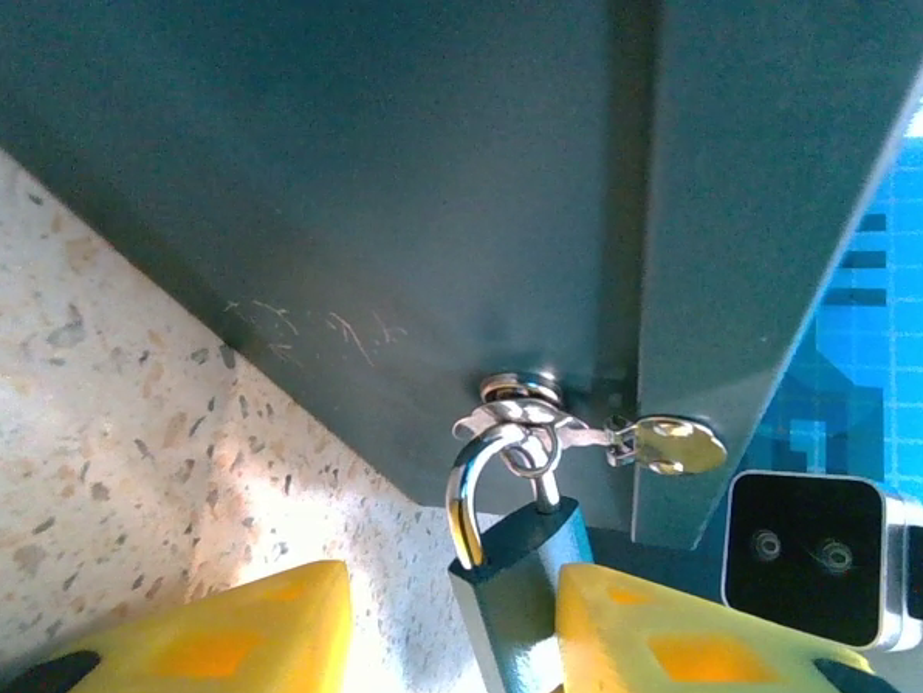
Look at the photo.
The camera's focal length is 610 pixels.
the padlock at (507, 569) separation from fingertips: 1cm
